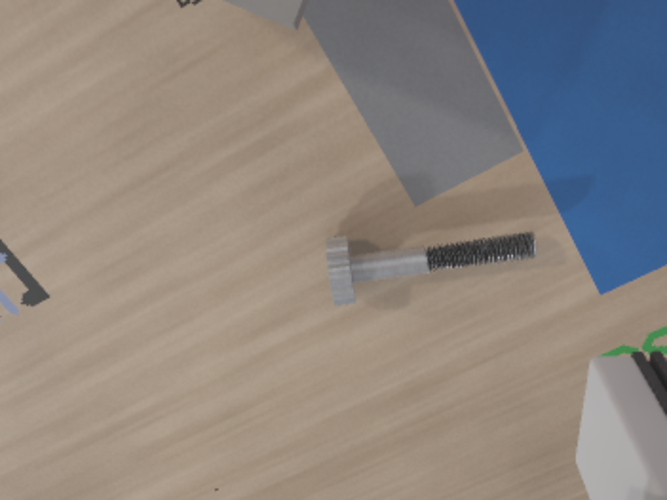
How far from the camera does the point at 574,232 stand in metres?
0.170

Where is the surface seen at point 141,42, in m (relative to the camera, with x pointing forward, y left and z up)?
(0.151, 0.037, 0.040)

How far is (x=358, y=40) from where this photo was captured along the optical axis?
15.1 centimetres

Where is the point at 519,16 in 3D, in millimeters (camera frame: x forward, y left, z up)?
(149, -35, 44)

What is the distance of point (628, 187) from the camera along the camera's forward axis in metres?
0.165

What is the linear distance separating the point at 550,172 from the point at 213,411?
0.097 metres

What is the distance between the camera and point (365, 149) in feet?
0.528

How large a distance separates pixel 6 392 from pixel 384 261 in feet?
0.320

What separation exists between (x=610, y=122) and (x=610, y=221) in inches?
0.88

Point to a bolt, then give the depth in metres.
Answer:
(417,261), 0.162 metres

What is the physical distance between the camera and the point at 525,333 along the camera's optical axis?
0.182 meters

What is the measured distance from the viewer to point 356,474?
20.2cm

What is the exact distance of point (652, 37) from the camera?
15.0cm

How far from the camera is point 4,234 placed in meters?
0.170
